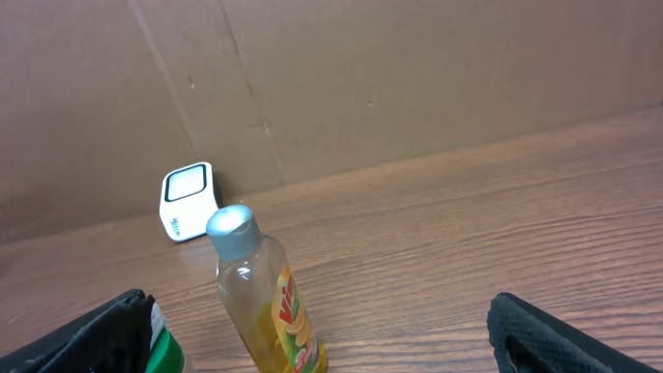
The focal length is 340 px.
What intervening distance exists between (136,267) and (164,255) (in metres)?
0.043

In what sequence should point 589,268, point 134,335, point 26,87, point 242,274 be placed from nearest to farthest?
point 134,335 < point 242,274 < point 589,268 < point 26,87

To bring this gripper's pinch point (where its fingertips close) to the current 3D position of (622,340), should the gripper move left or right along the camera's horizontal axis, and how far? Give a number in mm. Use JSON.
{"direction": "right", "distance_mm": 213}

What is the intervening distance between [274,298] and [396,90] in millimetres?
441

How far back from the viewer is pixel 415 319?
0.303m

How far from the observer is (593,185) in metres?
0.409

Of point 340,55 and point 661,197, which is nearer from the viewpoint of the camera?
point 661,197

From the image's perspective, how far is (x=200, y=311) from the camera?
0.389 m

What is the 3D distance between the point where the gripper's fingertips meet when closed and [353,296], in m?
0.268

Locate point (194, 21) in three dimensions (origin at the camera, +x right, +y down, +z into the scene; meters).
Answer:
(-0.216, -0.264, 0.537)

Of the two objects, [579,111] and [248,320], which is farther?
[579,111]

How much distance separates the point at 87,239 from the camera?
66.9 cm

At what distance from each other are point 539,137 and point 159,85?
66.3cm

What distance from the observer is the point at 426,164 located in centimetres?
58.1

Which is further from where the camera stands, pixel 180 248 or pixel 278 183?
pixel 278 183

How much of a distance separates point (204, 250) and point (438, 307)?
35.4cm

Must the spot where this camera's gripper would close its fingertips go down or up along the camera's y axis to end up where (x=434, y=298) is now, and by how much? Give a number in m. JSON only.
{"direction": "down", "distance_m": 0.073}

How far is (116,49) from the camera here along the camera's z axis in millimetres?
565

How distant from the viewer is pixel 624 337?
244 millimetres

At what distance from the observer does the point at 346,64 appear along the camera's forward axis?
1.812 feet

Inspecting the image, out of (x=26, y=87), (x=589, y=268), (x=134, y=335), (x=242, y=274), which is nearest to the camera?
(x=134, y=335)

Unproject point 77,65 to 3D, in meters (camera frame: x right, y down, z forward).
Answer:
(-0.442, -0.210, 0.584)

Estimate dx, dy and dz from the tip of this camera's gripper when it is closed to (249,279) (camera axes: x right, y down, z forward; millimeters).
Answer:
(-51, 26, 123)

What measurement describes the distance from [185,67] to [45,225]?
1.748 feet

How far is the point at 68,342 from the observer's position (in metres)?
0.065

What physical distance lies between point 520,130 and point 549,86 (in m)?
0.080

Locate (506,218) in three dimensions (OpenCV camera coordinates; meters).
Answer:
(0.211, 0.039, 0.397)
